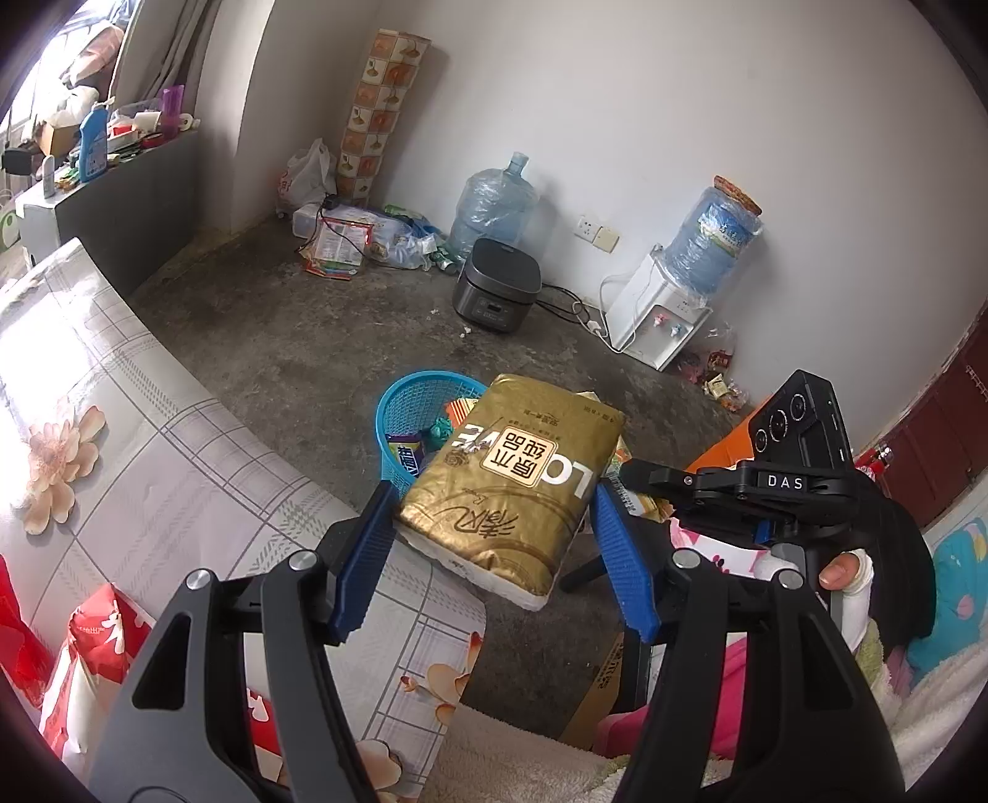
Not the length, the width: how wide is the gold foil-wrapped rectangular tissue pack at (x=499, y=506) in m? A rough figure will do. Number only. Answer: 0.05
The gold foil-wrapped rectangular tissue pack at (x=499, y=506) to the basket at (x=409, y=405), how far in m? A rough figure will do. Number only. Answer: 0.60
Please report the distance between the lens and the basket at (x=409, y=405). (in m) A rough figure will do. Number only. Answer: 0.69
